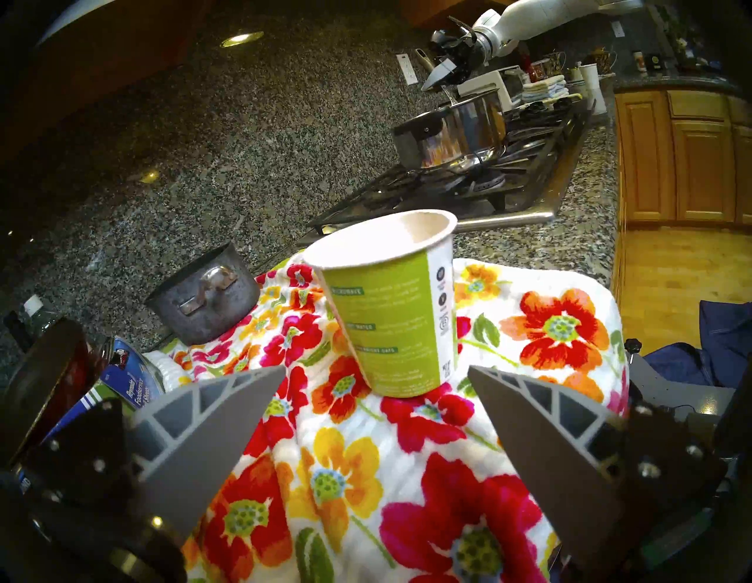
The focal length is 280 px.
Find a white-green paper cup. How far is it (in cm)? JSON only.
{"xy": [390, 301], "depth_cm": 13.4}
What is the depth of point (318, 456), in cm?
16.5
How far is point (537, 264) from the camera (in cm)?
24.0
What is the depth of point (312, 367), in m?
0.25
